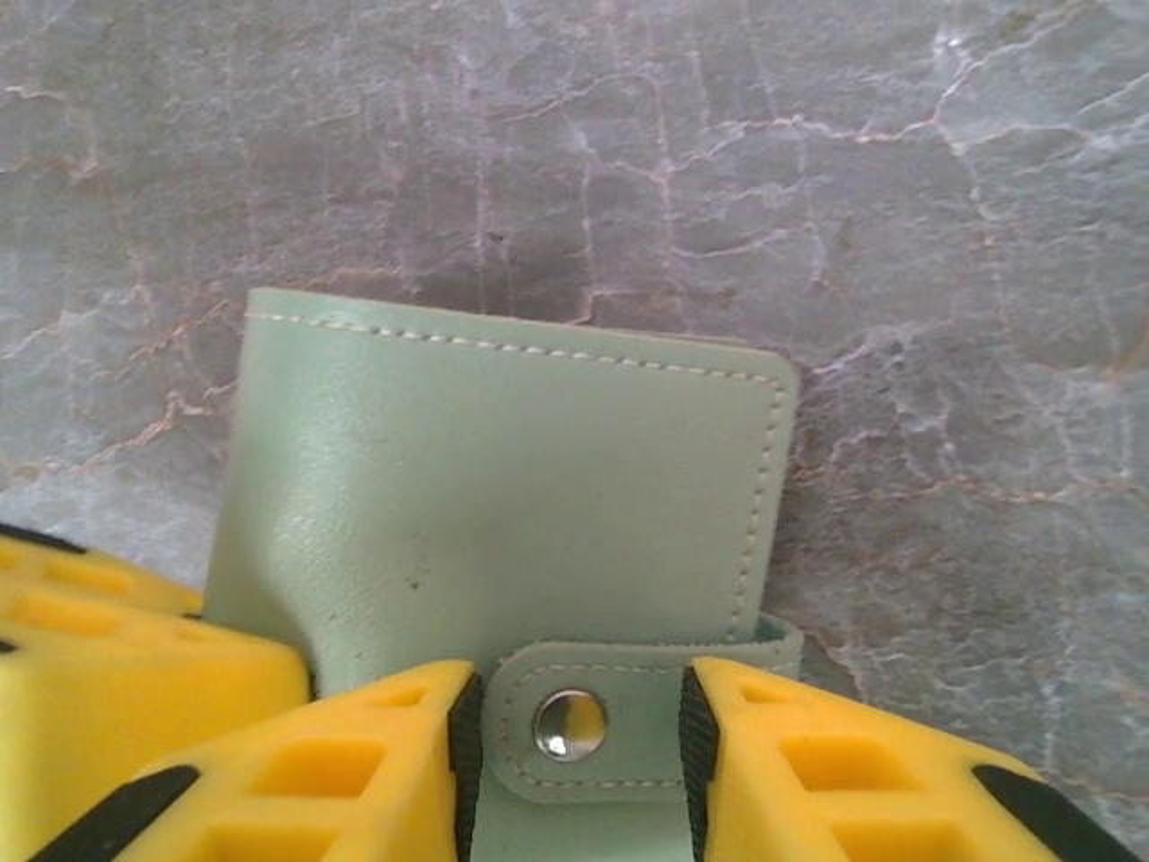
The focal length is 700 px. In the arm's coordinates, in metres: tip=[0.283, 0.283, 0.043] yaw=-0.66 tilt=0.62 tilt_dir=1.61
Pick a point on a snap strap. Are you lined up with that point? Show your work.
Snap strap: at (620, 683)
Going straight down, the gripper lands at: (584, 689)
Error right in the image ≈ 0.006 m
Error up in the image ≈ 0.002 m
Image right, in the arm's axes = (cos(yaw), sin(yaw)) = (cos(-0.66), sin(-0.66)) = (0.790, -0.613)
Image up, in the arm's axes = (-sin(yaw), cos(yaw)) = (0.613, 0.790)
Move = error right × image right + error up × image up = 0.006 × (0.790, -0.613) + 0.002 × (0.613, 0.790) = (0.006, -0.002) m
Goal = tip + move = (0.283, 0.283) + (0.006, -0.002) = (0.289, 0.281) m
Distance to move = √(0.006² + (-0.002)²) = 0.006 m
Lined up (within 0.02 m)? 0.006 < 0.02, so yes
